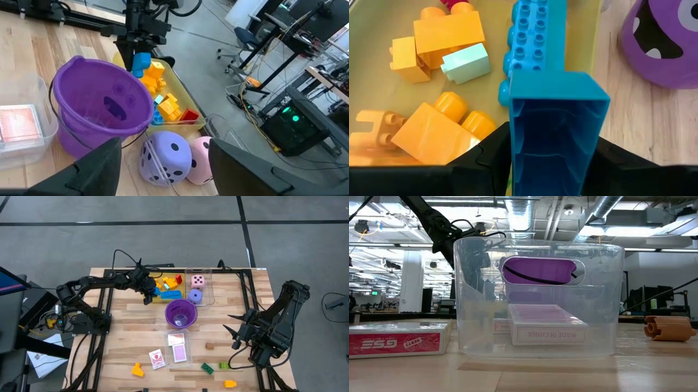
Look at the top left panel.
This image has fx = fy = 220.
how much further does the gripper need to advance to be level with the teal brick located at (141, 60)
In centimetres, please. 44.6 centimetres more.
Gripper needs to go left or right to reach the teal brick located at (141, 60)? Left, judging by the image.
